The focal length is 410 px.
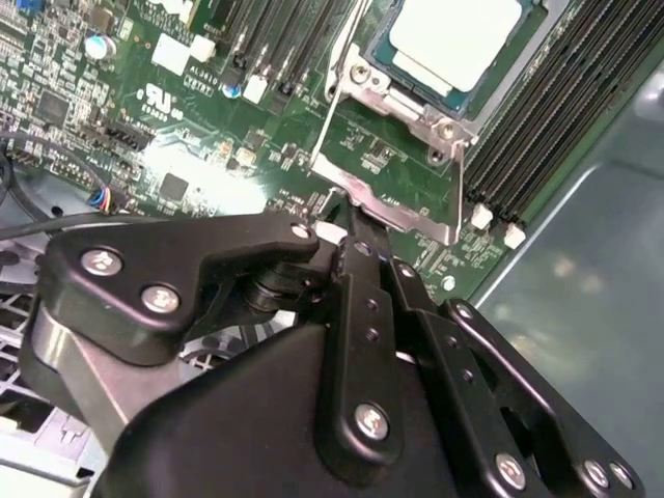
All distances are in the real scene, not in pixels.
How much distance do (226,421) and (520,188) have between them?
186 millimetres

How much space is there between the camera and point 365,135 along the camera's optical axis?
0.615 feet

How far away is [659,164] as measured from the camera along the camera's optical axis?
161 mm

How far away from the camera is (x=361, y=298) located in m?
0.09

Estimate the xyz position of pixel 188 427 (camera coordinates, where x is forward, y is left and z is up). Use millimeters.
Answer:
(55, 19, -24)

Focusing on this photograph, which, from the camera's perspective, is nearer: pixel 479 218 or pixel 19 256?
pixel 479 218

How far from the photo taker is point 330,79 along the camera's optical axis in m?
0.17

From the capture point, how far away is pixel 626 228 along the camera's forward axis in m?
0.16

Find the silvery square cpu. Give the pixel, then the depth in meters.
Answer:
[457,40], 0.166 meters

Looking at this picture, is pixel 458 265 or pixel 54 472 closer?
pixel 54 472

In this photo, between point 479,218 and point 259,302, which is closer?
point 259,302

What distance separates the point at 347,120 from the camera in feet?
0.60

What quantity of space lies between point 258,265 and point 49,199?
0.532ft

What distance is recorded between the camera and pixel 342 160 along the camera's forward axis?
0.19 meters

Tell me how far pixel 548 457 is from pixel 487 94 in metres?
0.15

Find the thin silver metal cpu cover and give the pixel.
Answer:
(392,213)

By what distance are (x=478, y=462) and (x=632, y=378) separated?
0.10 metres

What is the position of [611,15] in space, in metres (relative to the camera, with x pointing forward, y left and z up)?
(0.171, -0.118, 0.097)

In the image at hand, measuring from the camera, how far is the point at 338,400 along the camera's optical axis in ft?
0.21
